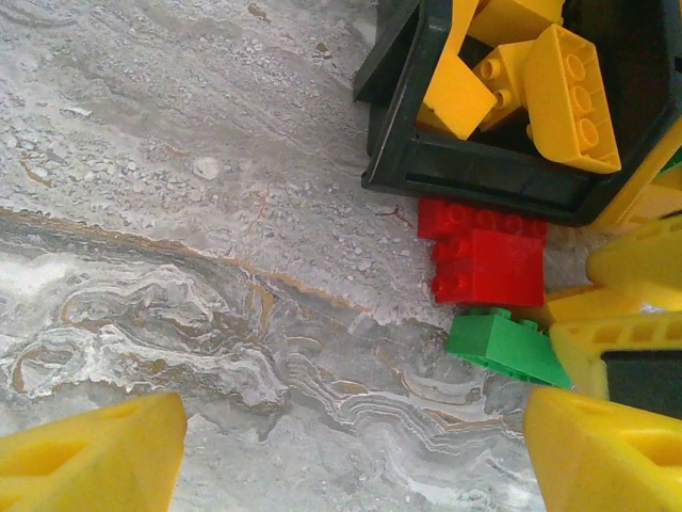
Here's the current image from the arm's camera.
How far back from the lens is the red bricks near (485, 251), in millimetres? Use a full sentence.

The red bricks near (485, 251) is at a depth of 184 millimetres.

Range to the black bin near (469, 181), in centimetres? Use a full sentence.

The black bin near (469, 181) is at a depth of 18.1 centimetres.

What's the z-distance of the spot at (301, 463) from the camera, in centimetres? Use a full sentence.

The estimated depth of the spot at (301, 463) from the camera is 17.5 centimetres.

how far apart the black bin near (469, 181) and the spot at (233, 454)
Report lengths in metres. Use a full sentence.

Taking depth into account, the black bin near (469, 181) and the spot at (233, 454) are 0.150 metres apart.

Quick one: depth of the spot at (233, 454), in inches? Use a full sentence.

In camera coordinates, the spot at (233, 454) has a depth of 6.6 inches.

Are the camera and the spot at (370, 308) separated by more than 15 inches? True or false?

false

